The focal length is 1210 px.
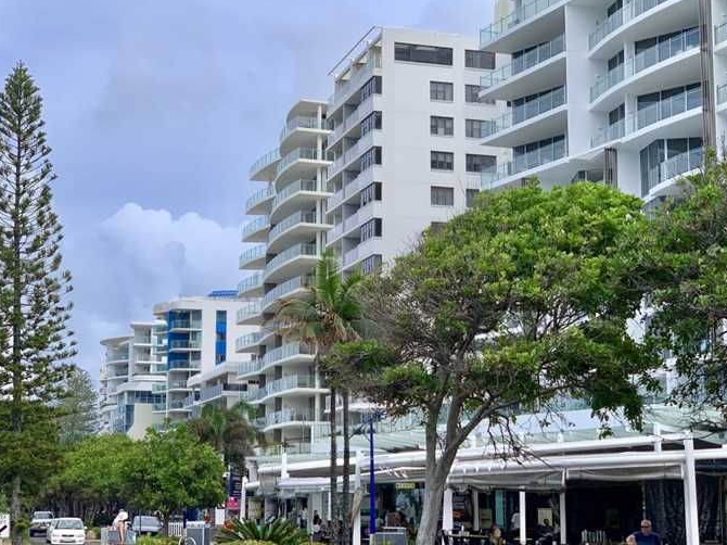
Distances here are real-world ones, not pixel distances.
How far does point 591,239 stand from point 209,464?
37753 millimetres

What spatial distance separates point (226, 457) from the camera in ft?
255

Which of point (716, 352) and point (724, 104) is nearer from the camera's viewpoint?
point (716, 352)

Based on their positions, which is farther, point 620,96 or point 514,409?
point 620,96

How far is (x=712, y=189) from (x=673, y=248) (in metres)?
1.16

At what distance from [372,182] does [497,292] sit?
57.1 metres

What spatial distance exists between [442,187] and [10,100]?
35.1 meters

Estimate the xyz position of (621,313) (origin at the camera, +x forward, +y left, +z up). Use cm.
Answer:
(2025, -431, -68)

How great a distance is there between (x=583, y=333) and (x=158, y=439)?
1522 inches

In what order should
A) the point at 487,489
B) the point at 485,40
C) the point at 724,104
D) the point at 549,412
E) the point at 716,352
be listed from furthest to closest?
the point at 485,40, the point at 724,104, the point at 487,489, the point at 549,412, the point at 716,352

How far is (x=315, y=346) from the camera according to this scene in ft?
116

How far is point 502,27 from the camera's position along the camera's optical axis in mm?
62977

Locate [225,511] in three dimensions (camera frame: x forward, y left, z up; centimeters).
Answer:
(5226, 599, -1036)

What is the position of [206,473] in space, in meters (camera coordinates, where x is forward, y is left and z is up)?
(55.39, 7.19, -9.23)

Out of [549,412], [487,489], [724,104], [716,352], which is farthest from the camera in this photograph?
[724,104]

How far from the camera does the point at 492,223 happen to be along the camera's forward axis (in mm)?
21770

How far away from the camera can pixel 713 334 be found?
18034 mm

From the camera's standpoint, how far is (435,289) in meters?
20.5

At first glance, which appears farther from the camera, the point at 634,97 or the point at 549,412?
the point at 634,97

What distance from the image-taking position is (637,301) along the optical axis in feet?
64.9

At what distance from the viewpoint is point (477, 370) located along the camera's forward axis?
1995 centimetres

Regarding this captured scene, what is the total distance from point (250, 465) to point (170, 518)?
6.75 m

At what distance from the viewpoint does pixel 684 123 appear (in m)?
48.7
